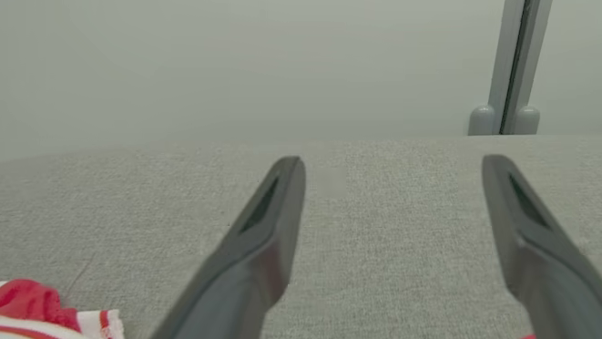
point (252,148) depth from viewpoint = 15.3 inches.
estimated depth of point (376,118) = 27.8 inches.
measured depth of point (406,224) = 10.8 inches.
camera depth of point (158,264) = 10.7 inches.
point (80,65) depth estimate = 27.4 inches.
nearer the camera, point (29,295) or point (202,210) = Point (29,295).
